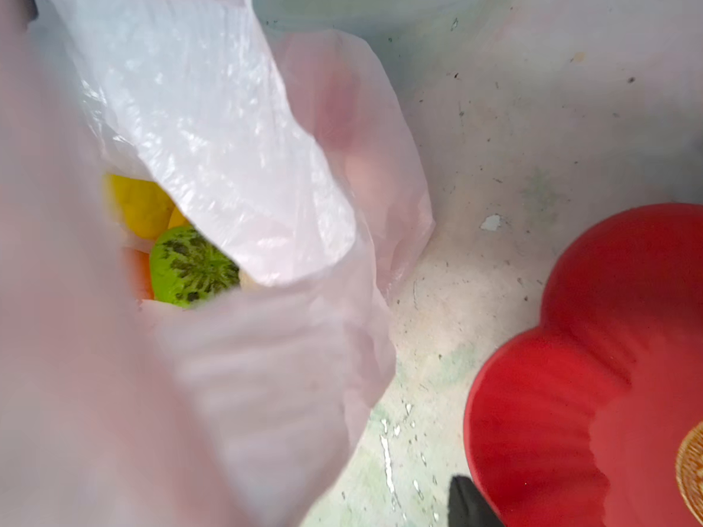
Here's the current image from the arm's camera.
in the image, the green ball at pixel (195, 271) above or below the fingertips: Above
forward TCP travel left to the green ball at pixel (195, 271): 6.9 inches
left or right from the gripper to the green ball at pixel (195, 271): Left
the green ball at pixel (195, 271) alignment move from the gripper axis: 4.0 inches left, 1.3 inches down
